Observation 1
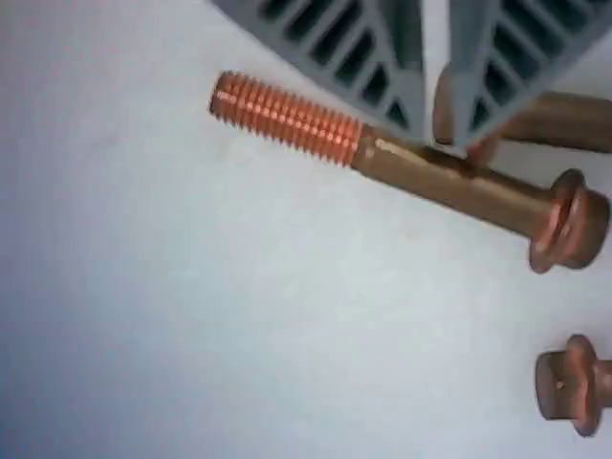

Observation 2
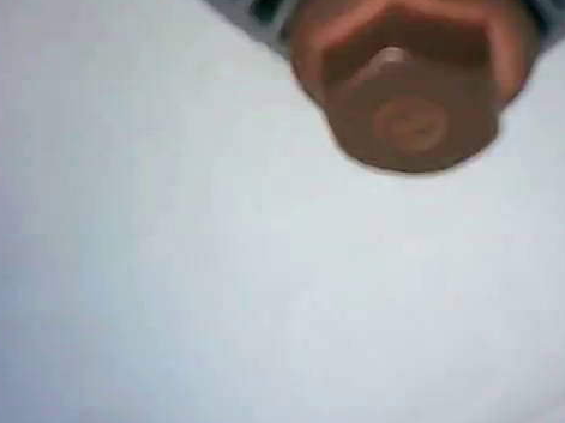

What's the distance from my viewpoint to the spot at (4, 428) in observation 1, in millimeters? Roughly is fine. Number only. 163
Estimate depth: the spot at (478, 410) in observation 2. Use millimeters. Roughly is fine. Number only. 279
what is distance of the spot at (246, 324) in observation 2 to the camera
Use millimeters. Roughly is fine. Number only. 311
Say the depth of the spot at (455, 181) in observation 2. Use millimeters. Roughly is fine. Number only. 298
